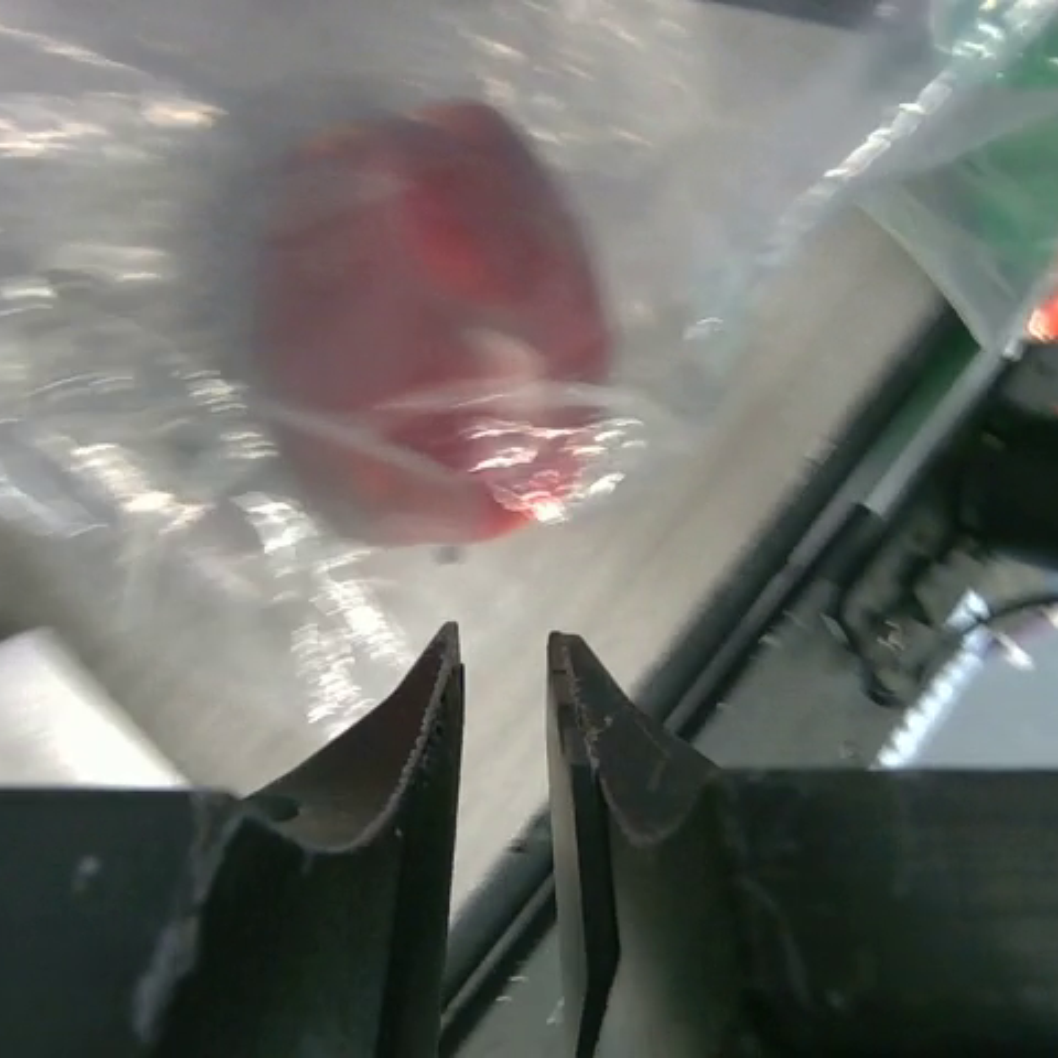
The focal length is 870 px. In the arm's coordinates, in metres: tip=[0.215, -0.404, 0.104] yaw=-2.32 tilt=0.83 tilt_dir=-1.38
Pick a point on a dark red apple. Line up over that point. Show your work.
Dark red apple: pixel (433, 318)
Where the gripper would land: (322, 534)
Gap right in the picture ≈ 0.027 m
Gap up in the picture ≈ 0.054 m
Picture right, in the arm's axes = (cos(yaw), sin(yaw)) = (cos(-2.32), sin(-2.32)) = (-0.681, -0.732)
Picture up, in the arm's axes = (-sin(yaw), cos(yaw)) = (0.732, -0.681)
Move = gap right * picture right + gap up * picture up = 0.027 * (-0.681, -0.732) + 0.054 * (0.732, -0.681) = (0.021, -0.057) m
Target = tip + move = (0.215, -0.404) + (0.021, -0.057) = (0.236, -0.461) m
Length of the move = sqrt(0.021^2 + (-0.057)^2) = 0.061 m
Lined up before moving (within 0.02 m)? 0.061 >= 0.02, so no
